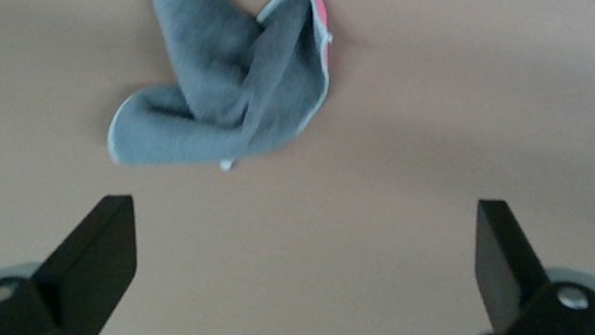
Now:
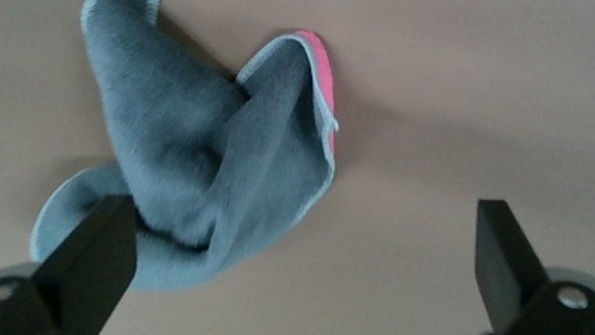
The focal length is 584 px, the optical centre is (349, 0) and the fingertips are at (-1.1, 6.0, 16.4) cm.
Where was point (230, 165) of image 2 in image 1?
[257, 68]
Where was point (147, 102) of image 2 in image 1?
[198, 27]
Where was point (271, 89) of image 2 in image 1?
[282, 20]
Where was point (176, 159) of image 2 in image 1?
[218, 66]
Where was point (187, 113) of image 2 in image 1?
[224, 37]
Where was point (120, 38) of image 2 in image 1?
out of view
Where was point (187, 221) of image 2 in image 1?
[225, 111]
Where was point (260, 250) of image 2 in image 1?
[274, 145]
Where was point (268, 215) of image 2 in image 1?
[280, 119]
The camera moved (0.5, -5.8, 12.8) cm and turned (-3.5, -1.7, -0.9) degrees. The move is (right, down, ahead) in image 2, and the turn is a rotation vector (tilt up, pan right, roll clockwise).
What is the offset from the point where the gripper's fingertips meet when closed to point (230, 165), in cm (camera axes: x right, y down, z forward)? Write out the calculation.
In image 1: (257, 68)
Lens distortion: small
Corrected for the turn = (257, 68) rotated by (3.5, 1.7, 0.9) degrees = (274, 31)
Shift in y = 31 - 165 = -134 px
Pixels from centre = 31 - 0 = 31 px
Depth = (focal length · move down - pixels from centre · move ahead) / shift = (584 · (-5.8) - 31 · 12.8) / (-134) = (-3387.2 - 396.8) / (-134) = -3784 / (-134) = 28.2 cm
Right of the camera = (x - centre x) · depth / focal length = (230 - 349) · 28.2 / 584 = -5.7 cm
Down from the camera = (y - centre y) · depth / focal length = (165 - 0) · 28.2 / 584 = 8.0 cm
From the fingertips = (right, down, depth) - fingertips = (-5.7, 8.0, 28.2) - (-1.1, 6.0, 16.4) = (-4.6, 2.0, 11.8) cm
Is that point where the fingertips would close? no
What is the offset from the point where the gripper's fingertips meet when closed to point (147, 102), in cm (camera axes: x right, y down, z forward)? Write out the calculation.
In image 1: (198, 27)
Lens distortion: small
Corrected for the turn = (198, 27) rotated by (3.5, 1.7, 0.9) degrees = (216, -11)
Shift in y = -11 - 102 = -113 px
Pixels from centre = -11 - 0 = -11 px
Depth = (focal length · move down - pixels from centre · move ahead) / shift = (584 · (-5.8) - (-11) · 12.8) / (-113) = (-3387.2 - (-140.8)) / (-113) = -3246.4 / (-113) = 28.7 cm
Right of the camera = (x - centre x) · depth / focal length = (147 - 349) · 28.7 / 584 = -9.9 cm
Down from the camera = (y - centre y) · depth / focal length = (102 - 0) · 28.7 / 584 = 5.0 cm
From the fingertips = (right, down, depth) - fingertips = (-9.9, 5.0, 28.7) - (-1.1, 6.0, 16.4) = (-8.8, -1.0, 12.3) cm
Is that point where the fingertips would close? no
